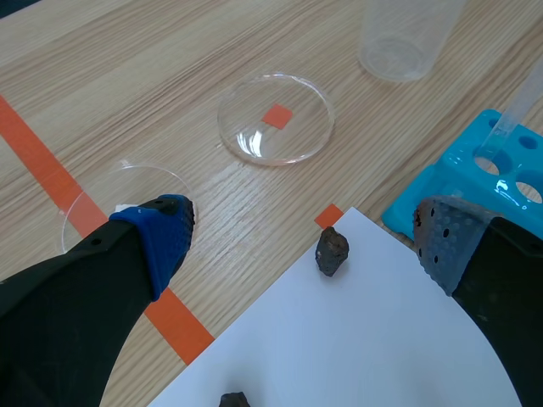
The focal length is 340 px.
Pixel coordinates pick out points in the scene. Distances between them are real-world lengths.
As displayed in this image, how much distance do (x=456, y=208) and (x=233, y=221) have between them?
0.494 feet

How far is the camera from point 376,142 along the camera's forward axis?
0.834 ft

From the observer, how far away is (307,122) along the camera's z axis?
0.263 metres

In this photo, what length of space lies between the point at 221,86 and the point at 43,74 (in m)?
0.162

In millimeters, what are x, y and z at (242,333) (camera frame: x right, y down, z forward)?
(-18, 70, 189)

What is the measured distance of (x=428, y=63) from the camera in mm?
273

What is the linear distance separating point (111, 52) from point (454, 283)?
0.339 metres

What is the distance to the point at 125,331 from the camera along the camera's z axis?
87 mm

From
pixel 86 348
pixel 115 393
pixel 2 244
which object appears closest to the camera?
pixel 86 348

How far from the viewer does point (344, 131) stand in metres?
0.259

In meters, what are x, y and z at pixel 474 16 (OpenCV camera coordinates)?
(0.199, -0.193, 0.329)

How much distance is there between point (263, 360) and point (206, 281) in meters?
0.057

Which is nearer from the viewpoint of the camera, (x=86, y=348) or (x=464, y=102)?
(x=86, y=348)

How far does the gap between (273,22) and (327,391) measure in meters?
0.322

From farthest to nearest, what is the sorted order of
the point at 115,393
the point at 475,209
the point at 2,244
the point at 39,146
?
the point at 39,146 > the point at 2,244 > the point at 115,393 > the point at 475,209

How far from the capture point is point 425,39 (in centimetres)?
25.1

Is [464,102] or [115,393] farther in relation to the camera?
[464,102]

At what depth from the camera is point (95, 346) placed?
0.075 meters

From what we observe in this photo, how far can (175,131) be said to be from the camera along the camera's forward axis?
0.262m

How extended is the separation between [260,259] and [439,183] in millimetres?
111

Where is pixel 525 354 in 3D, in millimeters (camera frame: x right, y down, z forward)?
(61, 35, 80)

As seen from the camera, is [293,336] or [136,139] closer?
[293,336]

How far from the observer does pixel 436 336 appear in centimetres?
18.6
